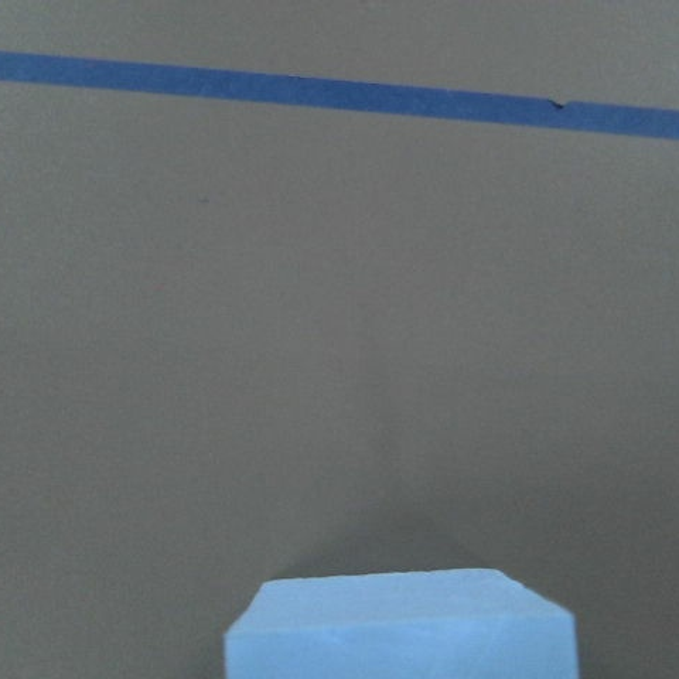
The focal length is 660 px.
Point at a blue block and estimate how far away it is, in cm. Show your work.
Position in the image: (402, 628)
Edge pixels: (234, 623), (575, 623)
Apparent span = 575 − 234 = 341 px
Physical span ≈ 6.1 cm
Depth = focal length × physical span ÷ apparent span = 660 × 6.1 ÷ 341 = 11.8 cm
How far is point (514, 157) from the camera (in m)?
0.200
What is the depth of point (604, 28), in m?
0.209
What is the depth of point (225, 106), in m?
0.202
